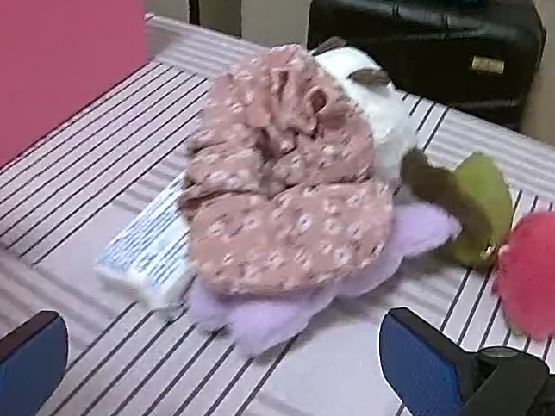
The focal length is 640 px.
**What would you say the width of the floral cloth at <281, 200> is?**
3.1 inches

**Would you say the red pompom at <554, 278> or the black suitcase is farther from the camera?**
The black suitcase

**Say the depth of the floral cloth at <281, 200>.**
9.6 inches

